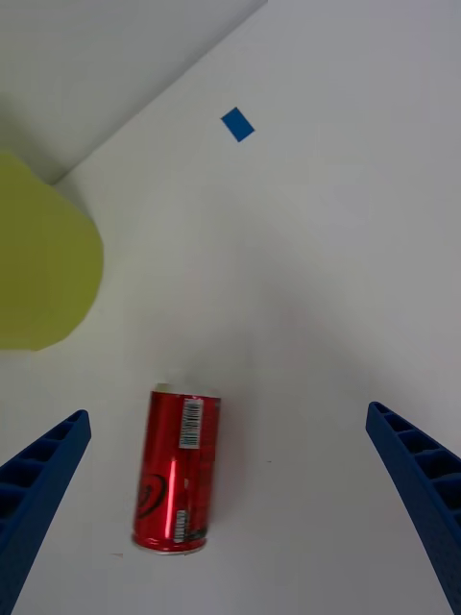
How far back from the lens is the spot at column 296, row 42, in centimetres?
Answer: 36 cm
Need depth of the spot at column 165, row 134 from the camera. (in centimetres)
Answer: 39 cm
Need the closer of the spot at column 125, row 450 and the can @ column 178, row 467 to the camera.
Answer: the can @ column 178, row 467
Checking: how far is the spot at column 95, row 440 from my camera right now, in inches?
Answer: 13 in
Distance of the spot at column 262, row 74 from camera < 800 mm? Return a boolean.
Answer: true
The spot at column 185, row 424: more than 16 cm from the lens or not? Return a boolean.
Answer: true
